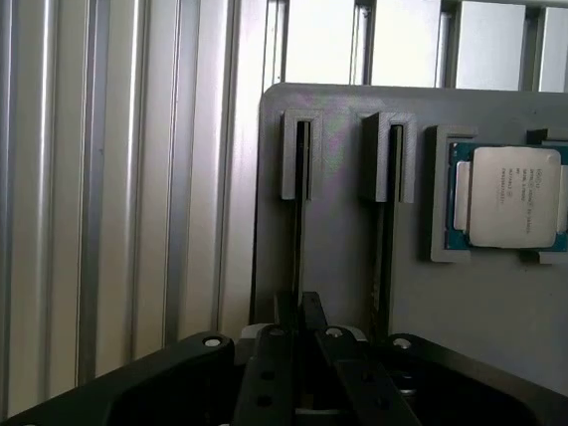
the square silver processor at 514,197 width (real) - 3.8 centimetres.
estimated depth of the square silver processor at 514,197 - 16.0 centimetres.
